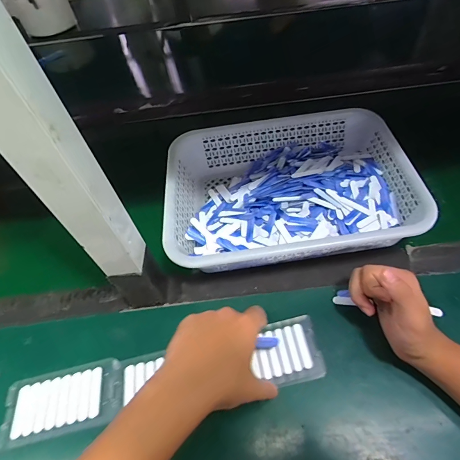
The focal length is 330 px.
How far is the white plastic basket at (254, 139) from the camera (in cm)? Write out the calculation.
Endpoints: (161, 240), (434, 199)
Actual span: about 43.3 cm
Apparent span = sqrt((434 - 161)^2 + (240 - 199)^2) = 276 px
Distance from the camera = focal length * actual span / apparent span = 330 * 43.3 / 276 = 51.8 cm
